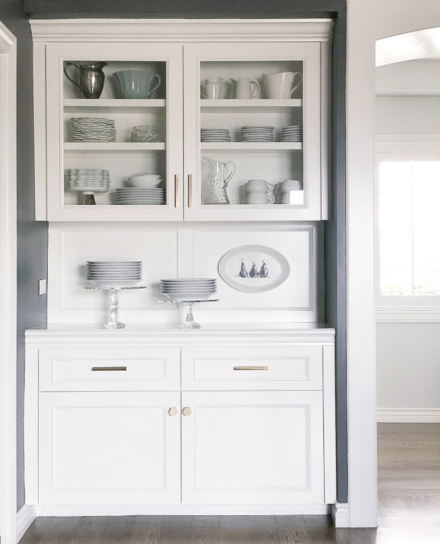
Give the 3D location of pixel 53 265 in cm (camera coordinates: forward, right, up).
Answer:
(298, -90, 3)

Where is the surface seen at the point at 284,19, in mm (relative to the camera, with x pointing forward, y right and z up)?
(2609, 304, 1196)

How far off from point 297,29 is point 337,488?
7.19 feet

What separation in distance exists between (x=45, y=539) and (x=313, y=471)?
125cm

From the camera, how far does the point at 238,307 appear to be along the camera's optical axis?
300 centimetres

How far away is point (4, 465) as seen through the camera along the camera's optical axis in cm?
239

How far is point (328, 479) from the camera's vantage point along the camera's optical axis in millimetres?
2592

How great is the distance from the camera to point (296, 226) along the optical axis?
3004 millimetres

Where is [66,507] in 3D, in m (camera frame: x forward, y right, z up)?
(2.64, -0.74, -1.13)

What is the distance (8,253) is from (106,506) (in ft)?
4.18

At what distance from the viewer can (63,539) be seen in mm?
2430

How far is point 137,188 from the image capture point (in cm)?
275

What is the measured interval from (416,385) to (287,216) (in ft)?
7.28

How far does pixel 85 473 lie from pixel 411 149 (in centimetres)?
322

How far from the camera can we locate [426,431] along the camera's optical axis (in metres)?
3.99

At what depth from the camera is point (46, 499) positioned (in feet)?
8.44

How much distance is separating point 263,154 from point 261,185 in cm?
16

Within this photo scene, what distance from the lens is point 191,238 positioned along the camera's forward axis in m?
3.00
